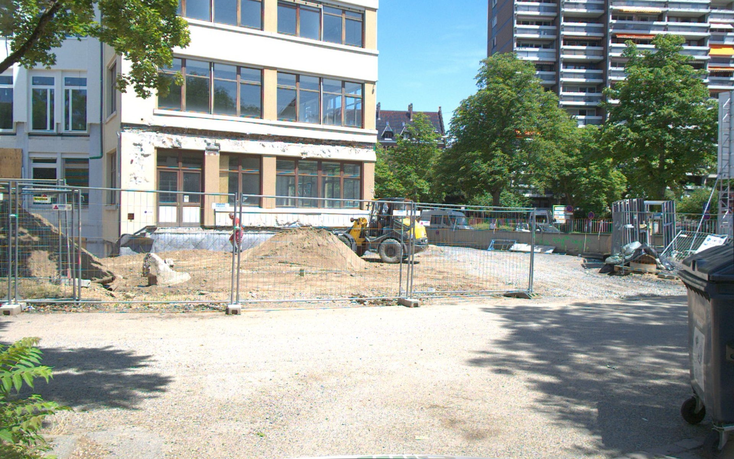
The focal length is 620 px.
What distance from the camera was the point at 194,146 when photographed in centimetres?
2925

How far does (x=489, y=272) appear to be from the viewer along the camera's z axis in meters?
21.3

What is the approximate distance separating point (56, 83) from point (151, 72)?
2268cm

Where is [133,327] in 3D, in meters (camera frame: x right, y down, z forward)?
(-3.56, 1.44, 9.19)

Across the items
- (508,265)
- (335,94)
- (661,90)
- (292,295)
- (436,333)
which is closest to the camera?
(436,333)

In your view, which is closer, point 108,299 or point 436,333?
point 436,333

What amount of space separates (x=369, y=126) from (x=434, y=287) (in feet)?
66.0

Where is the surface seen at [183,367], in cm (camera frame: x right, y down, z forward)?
(-209, 149, 682)

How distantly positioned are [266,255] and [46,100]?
26369 millimetres

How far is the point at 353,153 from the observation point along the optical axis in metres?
33.6

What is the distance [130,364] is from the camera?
687 cm

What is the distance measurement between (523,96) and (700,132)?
12941 mm

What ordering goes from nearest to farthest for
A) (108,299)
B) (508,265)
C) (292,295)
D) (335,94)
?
(108,299)
(292,295)
(508,265)
(335,94)

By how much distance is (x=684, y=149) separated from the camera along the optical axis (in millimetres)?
33749

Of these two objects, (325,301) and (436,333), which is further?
(325,301)

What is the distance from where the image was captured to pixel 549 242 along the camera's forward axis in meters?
35.0

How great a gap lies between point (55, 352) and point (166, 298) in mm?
4887

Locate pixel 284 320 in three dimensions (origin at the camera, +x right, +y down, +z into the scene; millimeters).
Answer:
(-1450, 1486, 10151)

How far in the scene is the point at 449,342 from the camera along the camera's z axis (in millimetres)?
8586

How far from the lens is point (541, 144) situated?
40.3 metres

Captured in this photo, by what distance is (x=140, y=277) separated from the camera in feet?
51.8

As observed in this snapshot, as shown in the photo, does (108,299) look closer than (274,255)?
Yes

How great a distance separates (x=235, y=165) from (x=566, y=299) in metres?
25.7
